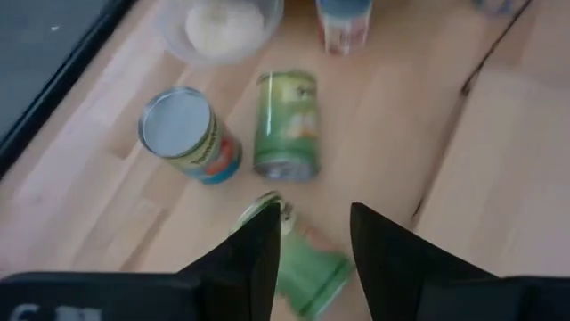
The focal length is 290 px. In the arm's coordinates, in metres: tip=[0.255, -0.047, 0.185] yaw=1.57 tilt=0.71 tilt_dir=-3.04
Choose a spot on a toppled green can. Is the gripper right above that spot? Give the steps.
Toppled green can: pixel (303, 262)
Spot straight below the gripper: (314, 244)
Gap right in the image ≈ -0.010 m
Gap up in the image ≈ -0.014 m
Image right, in the arm's axes = (cos(yaw), sin(yaw)) = (cos(1.57), sin(1.57)) = (0.001, 1.000)
Image up, in the arm's axes = (-sin(yaw), cos(yaw)) = (-1.000, 0.001)
Move = gap right × image right + gap up × image up = -0.010 × (0.001, 1.000) + (-0.014) × (-1.000, 0.001) = (0.014, -0.010) m
Target = tip + move = (0.255, -0.047) + (0.014, -0.010) = (0.269, -0.057) m
Length of the move = √(0.014² + (-0.010)²) = 0.017 m
Lined up (within 0.02 m)? 0.017 < 0.02, so yes
